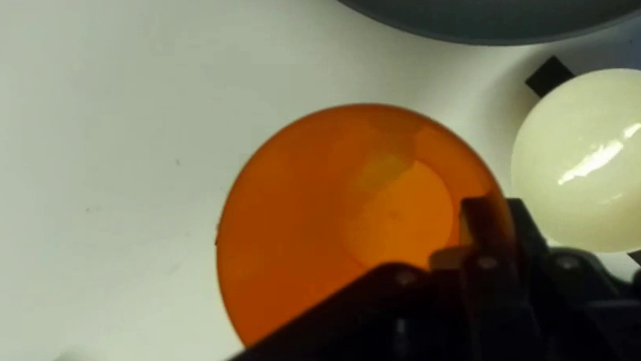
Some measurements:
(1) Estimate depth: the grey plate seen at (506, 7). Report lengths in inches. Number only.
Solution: 9.5
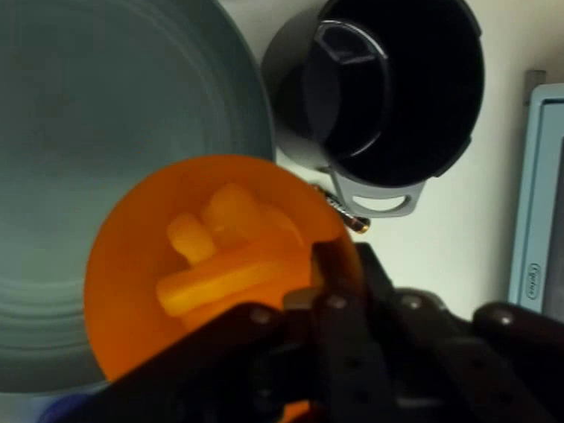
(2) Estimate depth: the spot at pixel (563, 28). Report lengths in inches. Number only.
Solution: 17.5
